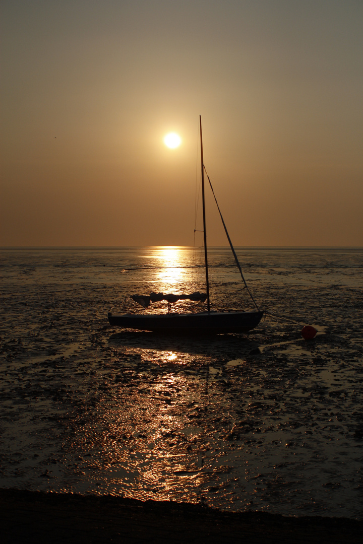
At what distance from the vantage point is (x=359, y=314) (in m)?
30.2

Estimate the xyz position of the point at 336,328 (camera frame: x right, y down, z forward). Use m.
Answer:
(9.08, 3.33, 25.25)

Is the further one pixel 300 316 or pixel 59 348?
pixel 300 316

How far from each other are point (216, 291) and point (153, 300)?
21047mm

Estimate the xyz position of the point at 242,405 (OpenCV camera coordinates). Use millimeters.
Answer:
(1825, 3988, 12797)

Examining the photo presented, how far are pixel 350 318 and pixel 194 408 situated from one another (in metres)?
19.5

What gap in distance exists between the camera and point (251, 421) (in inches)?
456

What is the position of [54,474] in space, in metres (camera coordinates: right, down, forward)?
(-2.55, 4.05, 8.59)

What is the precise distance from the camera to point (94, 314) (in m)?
30.7

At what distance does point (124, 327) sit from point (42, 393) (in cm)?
1096

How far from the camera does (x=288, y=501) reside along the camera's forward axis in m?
7.73

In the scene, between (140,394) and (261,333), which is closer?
(140,394)

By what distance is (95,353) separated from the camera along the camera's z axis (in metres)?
19.5

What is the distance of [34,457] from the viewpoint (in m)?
9.31

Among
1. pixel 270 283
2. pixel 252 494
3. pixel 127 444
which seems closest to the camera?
pixel 252 494

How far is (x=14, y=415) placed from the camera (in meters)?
11.8

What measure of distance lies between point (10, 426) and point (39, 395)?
100 inches

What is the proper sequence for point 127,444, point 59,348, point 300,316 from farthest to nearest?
point 300,316 > point 59,348 > point 127,444

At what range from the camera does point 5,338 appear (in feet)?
72.8

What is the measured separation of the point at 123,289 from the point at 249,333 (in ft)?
80.2

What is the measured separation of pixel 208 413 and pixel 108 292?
3253cm

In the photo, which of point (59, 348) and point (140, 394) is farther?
point (59, 348)

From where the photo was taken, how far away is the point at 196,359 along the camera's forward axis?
18641mm
